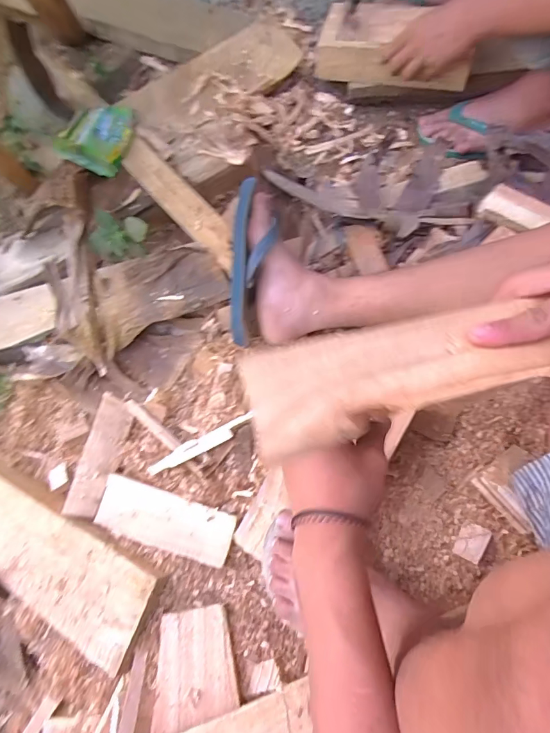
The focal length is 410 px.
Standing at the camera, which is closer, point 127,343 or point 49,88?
point 127,343

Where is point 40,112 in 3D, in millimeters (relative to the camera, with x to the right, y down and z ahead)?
(-481, -522, 834)

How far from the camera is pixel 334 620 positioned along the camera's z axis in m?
0.246

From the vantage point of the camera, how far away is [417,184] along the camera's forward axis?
2.107ft

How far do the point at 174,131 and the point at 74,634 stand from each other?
844mm

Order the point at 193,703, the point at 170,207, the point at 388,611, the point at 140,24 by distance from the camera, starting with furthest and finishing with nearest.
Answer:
the point at 140,24, the point at 170,207, the point at 193,703, the point at 388,611

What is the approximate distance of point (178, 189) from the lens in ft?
2.391

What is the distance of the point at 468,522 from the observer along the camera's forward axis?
464 mm

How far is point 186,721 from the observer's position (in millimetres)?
461

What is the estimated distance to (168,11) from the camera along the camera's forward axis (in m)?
0.840

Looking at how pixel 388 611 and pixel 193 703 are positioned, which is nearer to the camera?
pixel 388 611

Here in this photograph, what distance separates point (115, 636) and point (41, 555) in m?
0.166

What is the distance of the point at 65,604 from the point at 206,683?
0.214 m

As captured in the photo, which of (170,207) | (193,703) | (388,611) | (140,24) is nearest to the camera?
(388,611)

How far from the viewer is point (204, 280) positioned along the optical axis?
63.8cm

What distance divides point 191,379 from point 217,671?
379mm

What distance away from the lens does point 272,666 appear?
461mm

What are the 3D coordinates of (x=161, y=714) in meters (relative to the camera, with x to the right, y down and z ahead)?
(-0.131, 0.400, 0.467)

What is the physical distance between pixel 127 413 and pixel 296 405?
475 mm

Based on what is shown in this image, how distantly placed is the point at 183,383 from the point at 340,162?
502 mm

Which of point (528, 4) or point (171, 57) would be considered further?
point (171, 57)

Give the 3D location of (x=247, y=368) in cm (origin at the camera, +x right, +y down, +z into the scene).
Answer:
(-1.8, 0.1, 26.9)

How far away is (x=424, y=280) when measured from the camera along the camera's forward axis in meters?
0.504
